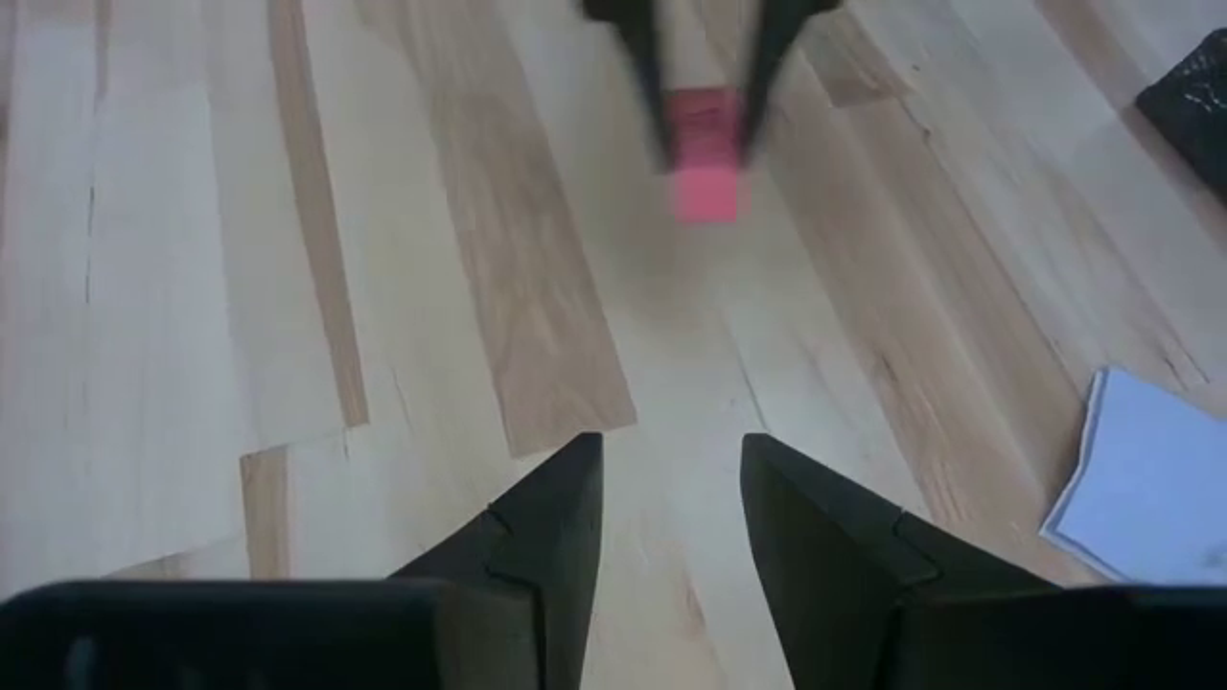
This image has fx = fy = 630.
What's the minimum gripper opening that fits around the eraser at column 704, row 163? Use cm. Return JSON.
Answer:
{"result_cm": 1.8}
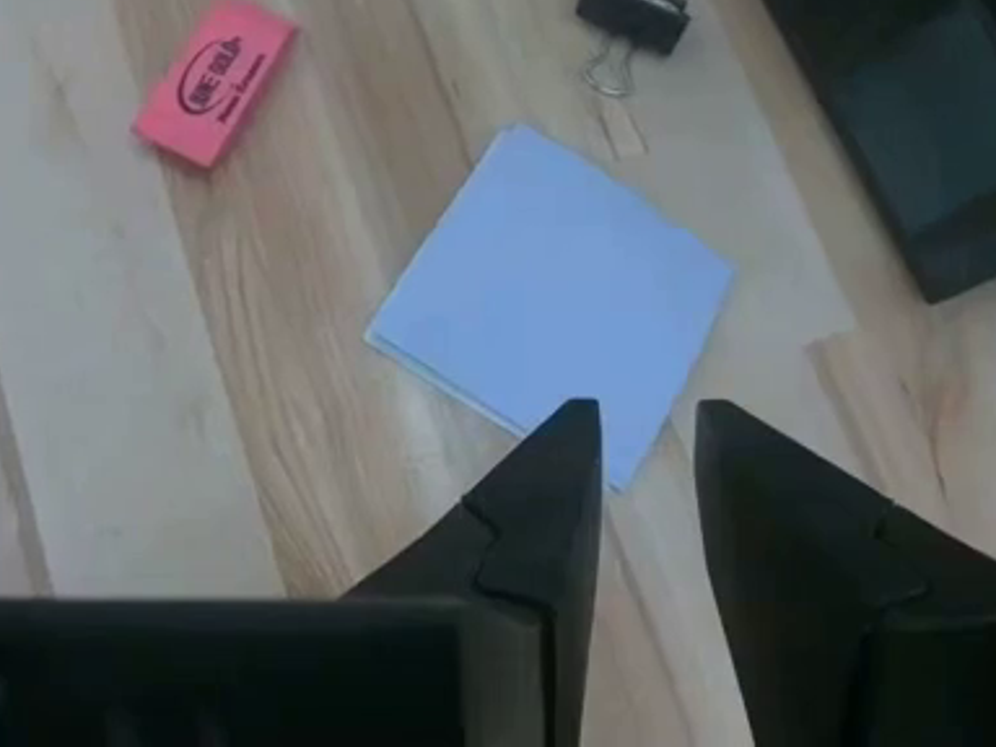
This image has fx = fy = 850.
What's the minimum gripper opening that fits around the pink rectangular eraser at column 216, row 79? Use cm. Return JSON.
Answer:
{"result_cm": 2.0}
